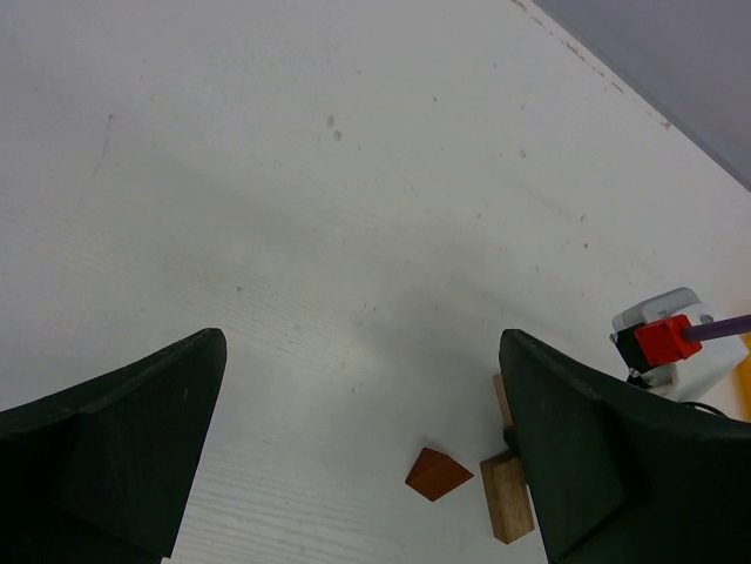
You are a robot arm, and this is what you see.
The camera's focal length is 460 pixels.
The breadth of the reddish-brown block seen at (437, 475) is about 3 centimeters.
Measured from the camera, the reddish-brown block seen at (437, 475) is 33 centimeters away.
